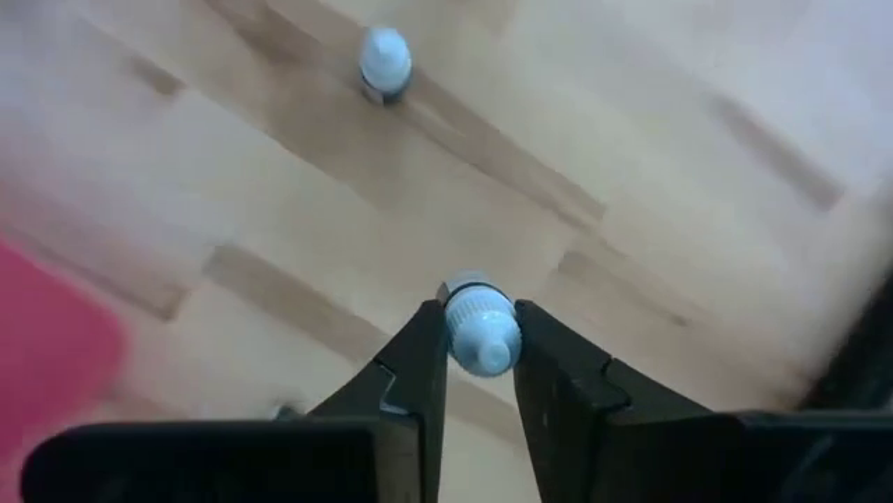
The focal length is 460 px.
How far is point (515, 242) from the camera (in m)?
0.21
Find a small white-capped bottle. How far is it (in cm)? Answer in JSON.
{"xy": [385, 57], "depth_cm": 15.3}
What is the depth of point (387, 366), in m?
0.07
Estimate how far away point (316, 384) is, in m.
0.20
